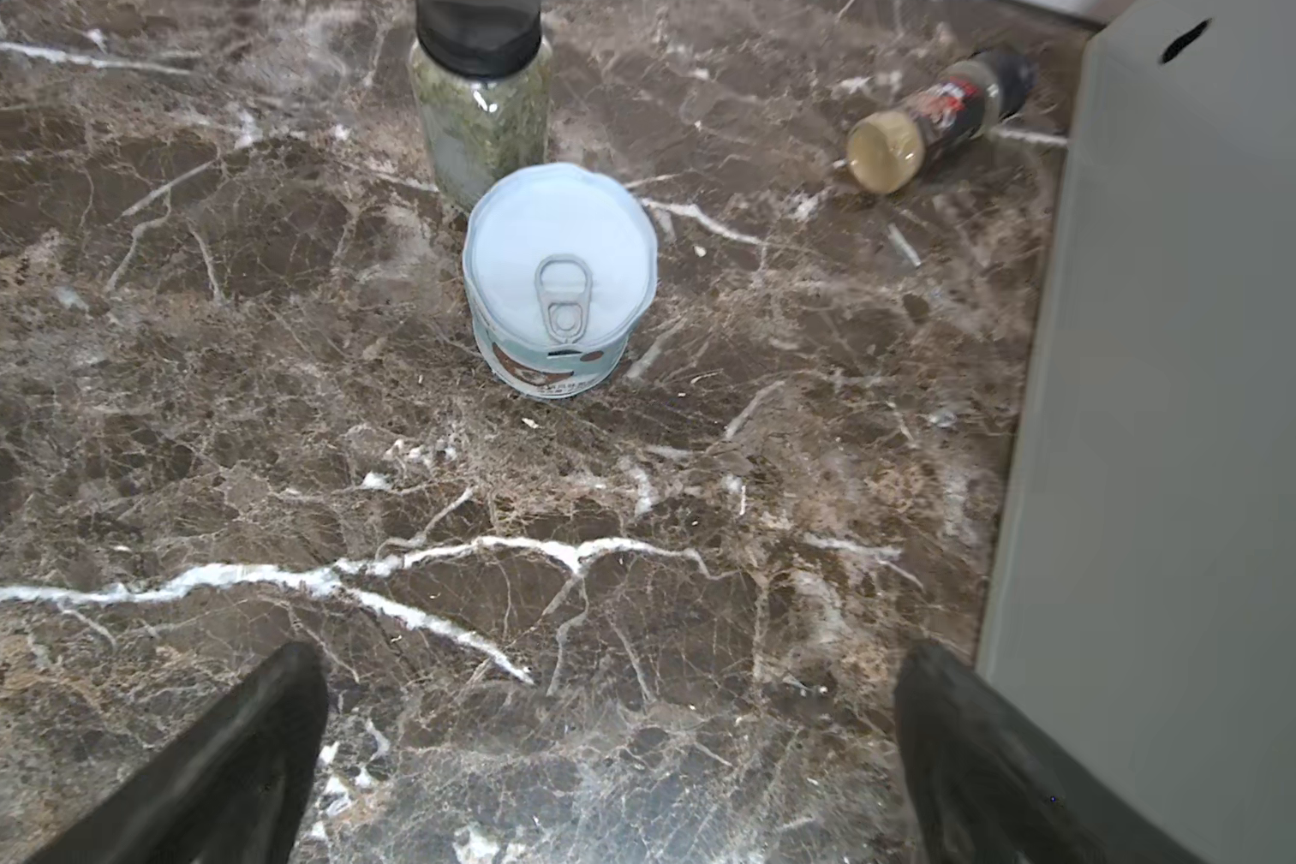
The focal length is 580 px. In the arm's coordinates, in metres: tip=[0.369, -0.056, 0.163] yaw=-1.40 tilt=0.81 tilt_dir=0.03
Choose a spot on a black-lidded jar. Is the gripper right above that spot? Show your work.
Black-lidded jar: at (480, 77)
Where the gripper would land: (545, 614)
Offset right in the picture ≈ -0.033 m
Offset up in the picture ≈ 0.166 m
Picture right, in the arm's axes = (cos(yaw), sin(yaw)) = (cos(-1.40), sin(-1.40)) = (0.170, -0.985)
Picture up, in the arm's axes = (-sin(yaw), cos(yaw)) = (0.985, 0.170)
Move = offset right * picture right + offset up * picture up = -0.033 * (0.170, -0.985) + 0.166 * (0.985, 0.170) = (0.158, 0.061) m
New position = tip + move = (0.369, -0.056) + (0.158, 0.061) = (0.527, 0.005) m
Distance to move = sqrt(0.158^2 + 0.061^2) = 0.169 m
Lined up (within 0.02 m)? 0.169 >= 0.02, so no
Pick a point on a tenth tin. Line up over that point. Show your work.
Tenth tin: at (559, 283)
Where the gripper would land: (545, 614)
Offset right in the picture ≈ -0.002 m
Offset up in the picture ≈ 0.111 m
Picture right, in the arm's axes = (cos(yaw), sin(yaw)) = (cos(-1.40), sin(-1.40)) = (0.170, -0.985)
Picture up, in the arm's axes = (-sin(yaw), cos(yaw)) = (0.985, 0.170)
Move = offset right * picture right + offset up * picture up = -0.002 * (0.170, -0.985) + 0.111 * (0.985, 0.170) = (0.109, 0.021) m
New position = tip + move = (0.369, -0.056) + (0.109, 0.021) = (0.478, -0.035) m
Distance to move = sqrt(0.109^2 + 0.021^2) = 0.111 m
Lined up to begin with (within 0.02 m)? 0.111 >= 0.02, so no
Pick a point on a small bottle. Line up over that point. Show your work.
Small bottle: at (940, 117)
Where the gripper would land: (545, 614)
Offset right in the picture ≈ 0.198 m
Offset up in the picture ≈ 0.223 m
Picture right, in the arm's axes = (cos(yaw), sin(yaw)) = (cos(-1.40), sin(-1.40)) = (0.170, -0.985)
Picture up, in the arm's axes = (-sin(yaw), cos(yaw)) = (0.985, 0.170)
Move = offset right * picture right + offset up * picture up = 0.198 * (0.170, -0.985) + 0.223 * (0.985, 0.170) = (0.253, -0.157) m
New position = tip + move = (0.369, -0.056) + (0.253, -0.157) = (0.622, -0.213) m
Distance to move = sqrt(0.253^2 + (-0.157)^2) = 0.298 m
Lined up to begin with (within 0.02 m)? 0.298 >= 0.02, so no
